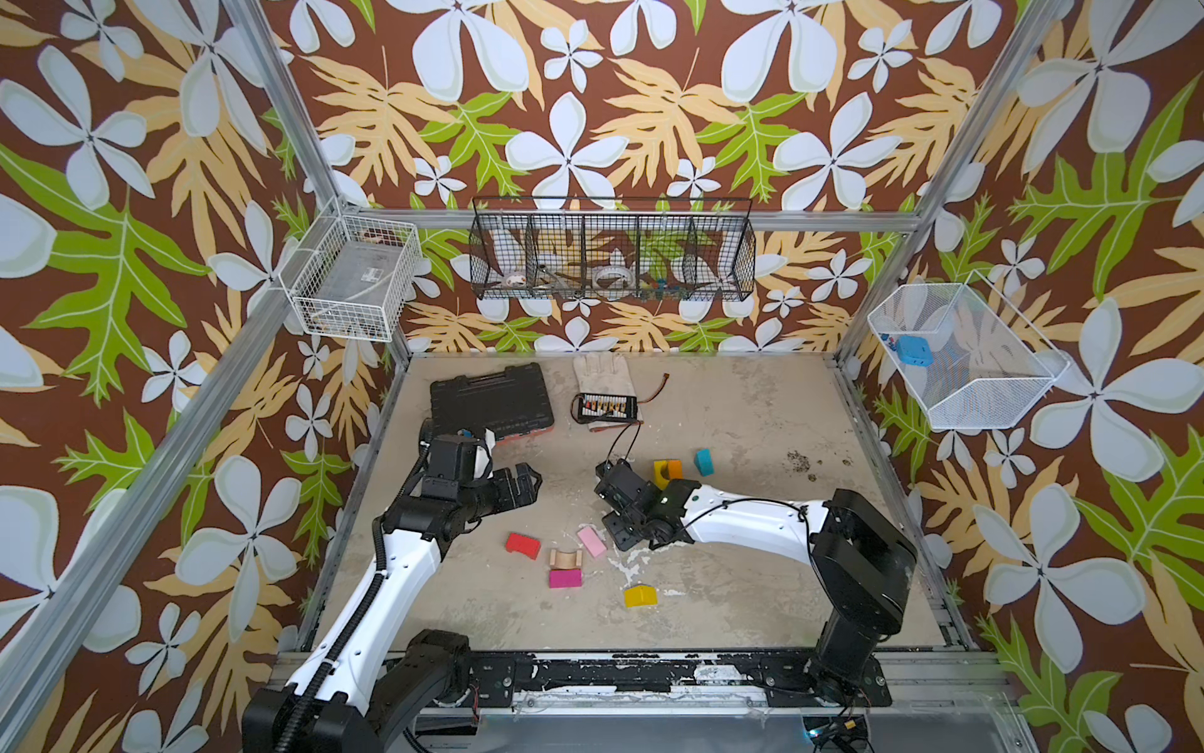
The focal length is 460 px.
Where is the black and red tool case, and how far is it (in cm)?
(514, 402), 107.1 cm
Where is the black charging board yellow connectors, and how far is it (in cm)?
(597, 407), 107.8 cm
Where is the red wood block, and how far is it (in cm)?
(518, 543), 88.0 cm
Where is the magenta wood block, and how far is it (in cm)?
(559, 578), 86.2 cm
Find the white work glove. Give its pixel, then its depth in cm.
(596, 373), 116.8 cm
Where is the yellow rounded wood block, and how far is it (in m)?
(633, 595), 0.839 m
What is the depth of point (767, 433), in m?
1.077
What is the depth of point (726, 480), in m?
0.999
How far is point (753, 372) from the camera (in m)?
1.195
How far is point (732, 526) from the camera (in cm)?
56.0
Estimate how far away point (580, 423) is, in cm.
107.4
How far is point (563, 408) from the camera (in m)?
1.115
